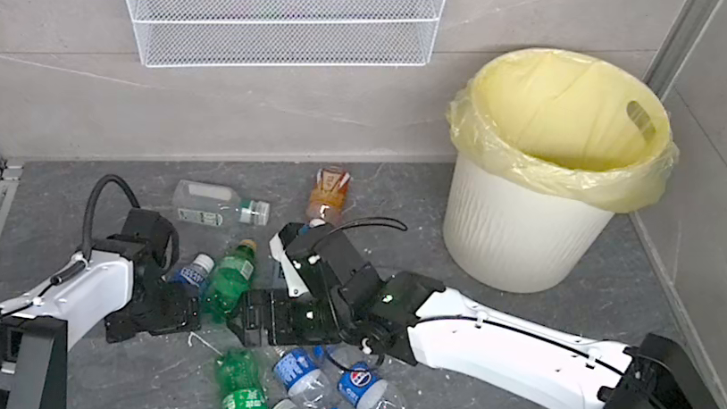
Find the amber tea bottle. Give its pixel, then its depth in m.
(330, 185), 1.122 m
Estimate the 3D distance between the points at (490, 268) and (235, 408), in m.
0.45
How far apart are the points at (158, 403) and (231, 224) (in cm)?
33.2
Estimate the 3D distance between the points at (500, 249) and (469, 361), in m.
0.44
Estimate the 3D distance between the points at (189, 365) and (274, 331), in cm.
27.3
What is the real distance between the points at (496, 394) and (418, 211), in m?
0.35
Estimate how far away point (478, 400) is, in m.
0.93
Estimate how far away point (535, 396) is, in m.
0.54
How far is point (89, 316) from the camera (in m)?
0.62
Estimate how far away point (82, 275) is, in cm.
63.6
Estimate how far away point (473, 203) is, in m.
0.96
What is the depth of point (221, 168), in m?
1.23
